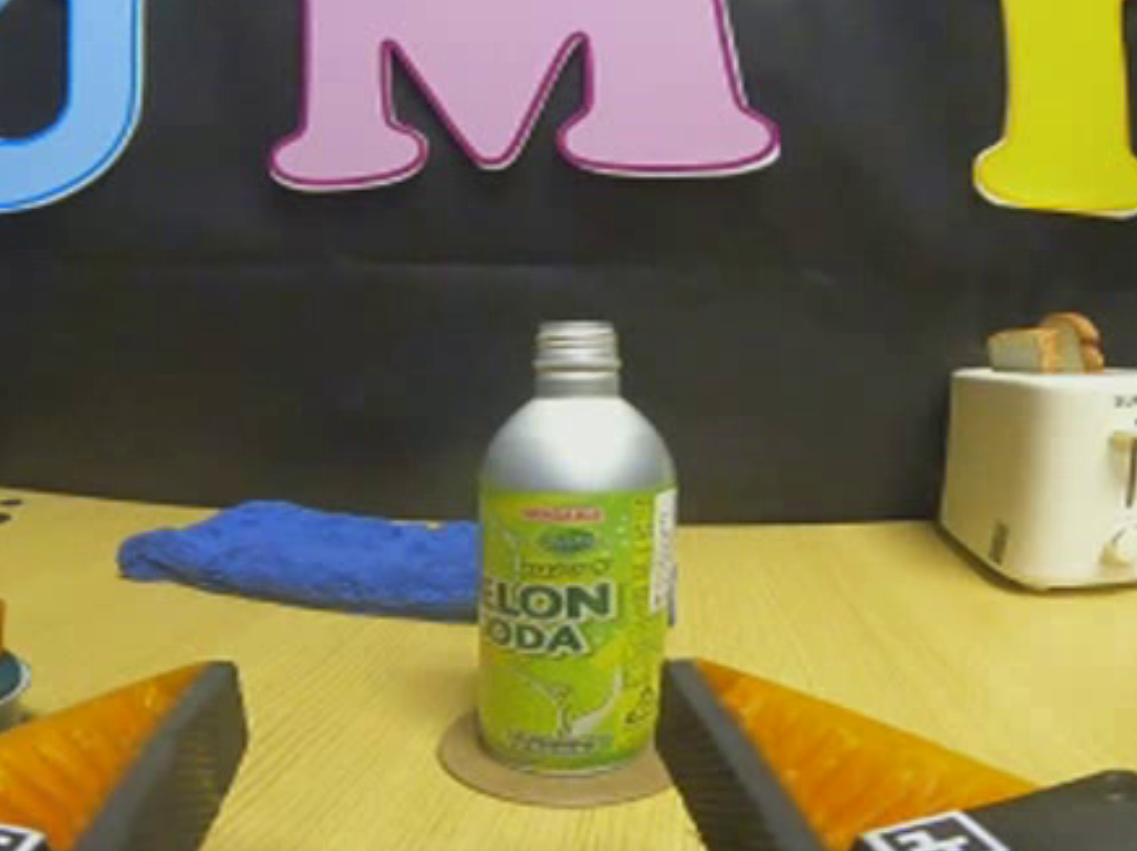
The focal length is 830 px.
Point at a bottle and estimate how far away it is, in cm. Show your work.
Location: (581, 480)
Endpoints: (481, 546), (676, 549)
Apparent size = √((676 - 481)² + (549 - 546)²) = 195 px
Real size ≈ 6.1 cm
Distance from the camera = focal length × real size / apparent size = 830 × 6.1 / 195 = 26.0 cm
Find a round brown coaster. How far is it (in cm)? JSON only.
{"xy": [558, 792], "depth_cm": 24.5}
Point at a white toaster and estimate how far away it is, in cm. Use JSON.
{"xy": [1065, 441], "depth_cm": 37.0}
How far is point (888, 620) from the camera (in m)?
0.40
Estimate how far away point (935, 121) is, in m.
0.50
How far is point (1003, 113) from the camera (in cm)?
48.5
